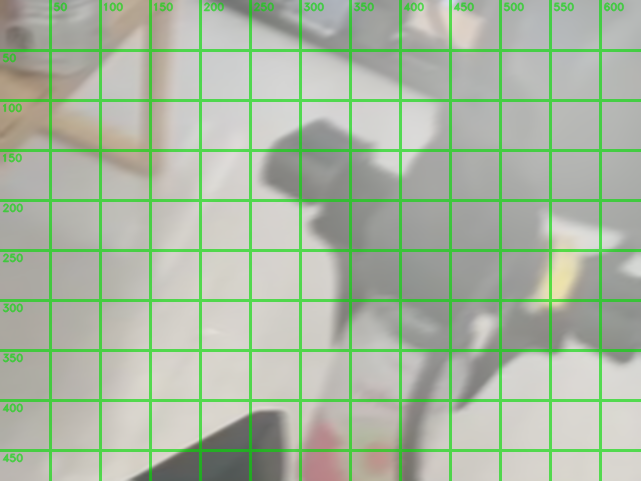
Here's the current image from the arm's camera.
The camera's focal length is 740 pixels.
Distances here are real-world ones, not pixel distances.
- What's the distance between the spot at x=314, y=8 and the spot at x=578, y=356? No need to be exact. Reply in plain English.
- My estimate is 428 millimetres.
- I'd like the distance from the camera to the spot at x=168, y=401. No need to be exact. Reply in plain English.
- Approximately 482 millimetres.
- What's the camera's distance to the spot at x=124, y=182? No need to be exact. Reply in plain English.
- Approximately 590 millimetres.
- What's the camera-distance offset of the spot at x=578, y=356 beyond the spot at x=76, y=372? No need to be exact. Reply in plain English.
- I'd say 94 millimetres.
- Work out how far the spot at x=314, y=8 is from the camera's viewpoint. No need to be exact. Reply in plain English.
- I'd estimate 764 millimetres.
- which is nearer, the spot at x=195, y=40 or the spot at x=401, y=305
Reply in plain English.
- Looks like the spot at x=401, y=305.
